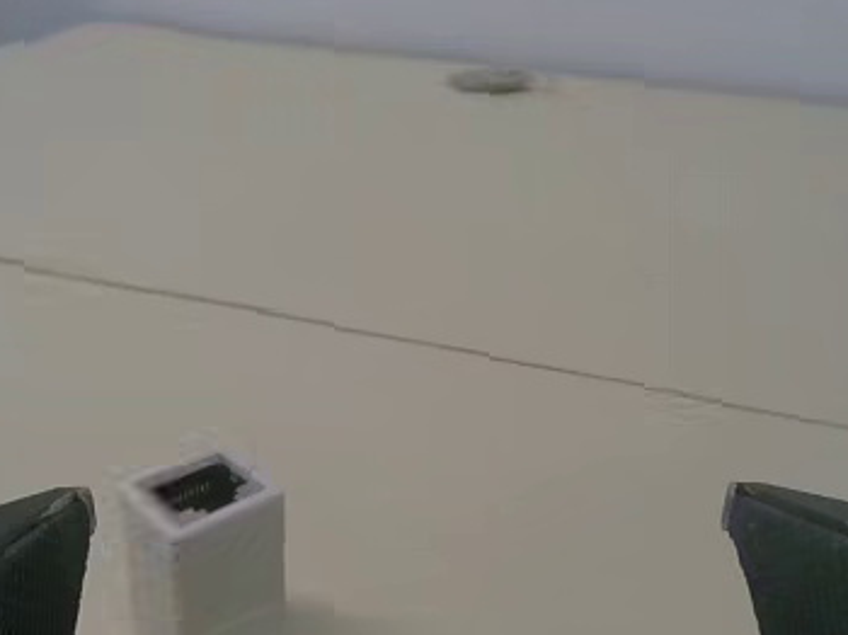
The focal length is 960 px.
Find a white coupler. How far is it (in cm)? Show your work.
Position in the image: (204, 578)
Edge pixels: (129, 590), (283, 573)
Size in pixels = √((283 − 129)² + (590 − 573)²) = 155 px
Physical size ≈ 2.5 cm
Distance = focal length × physical size ÷ size in pixels = 960 × 2.5 ÷ 155 = 15.5 cm
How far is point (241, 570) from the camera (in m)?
0.154
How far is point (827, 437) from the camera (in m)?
0.237
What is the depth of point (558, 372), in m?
0.264
